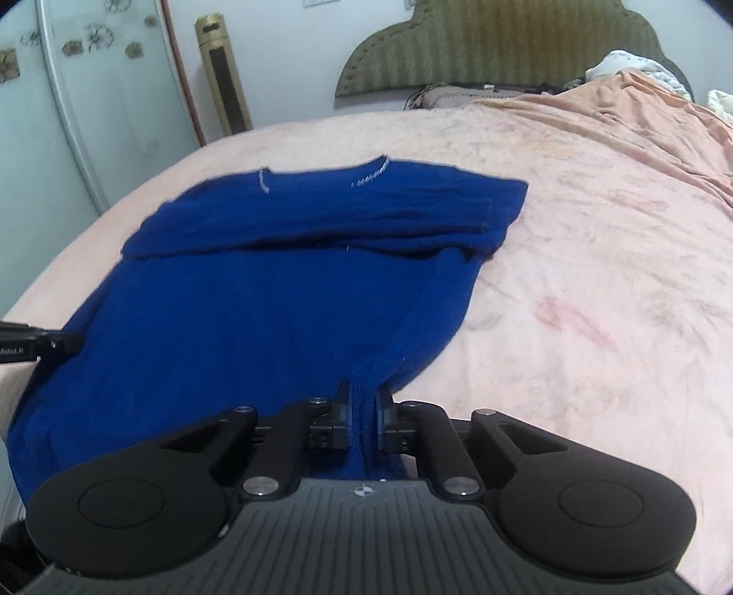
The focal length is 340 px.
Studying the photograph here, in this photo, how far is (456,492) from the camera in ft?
0.183

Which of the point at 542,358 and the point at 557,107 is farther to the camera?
the point at 557,107

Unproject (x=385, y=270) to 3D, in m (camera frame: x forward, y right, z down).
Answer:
(0.248, 0.016, -0.027)

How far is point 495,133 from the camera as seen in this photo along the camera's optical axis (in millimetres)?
495

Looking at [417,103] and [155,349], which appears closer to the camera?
[155,349]

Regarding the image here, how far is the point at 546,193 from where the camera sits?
0.313 m

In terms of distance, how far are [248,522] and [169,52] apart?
6.373 feet

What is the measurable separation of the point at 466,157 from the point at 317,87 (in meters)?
1.304

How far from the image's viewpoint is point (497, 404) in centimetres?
15.8

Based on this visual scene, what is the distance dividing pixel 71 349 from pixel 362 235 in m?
0.284

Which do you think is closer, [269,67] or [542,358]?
[542,358]

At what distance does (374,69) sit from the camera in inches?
49.77

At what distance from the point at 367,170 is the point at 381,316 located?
0.916 feet

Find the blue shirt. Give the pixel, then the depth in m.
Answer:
(256, 292), 0.249 m

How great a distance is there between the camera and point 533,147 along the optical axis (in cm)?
42.7

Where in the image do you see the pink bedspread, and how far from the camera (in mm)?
(573, 256), 232 mm

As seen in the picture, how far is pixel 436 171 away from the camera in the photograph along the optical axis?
1.251 ft

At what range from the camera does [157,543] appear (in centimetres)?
3.7

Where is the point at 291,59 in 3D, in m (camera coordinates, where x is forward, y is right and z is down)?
(1.264, -0.333, -1.157)
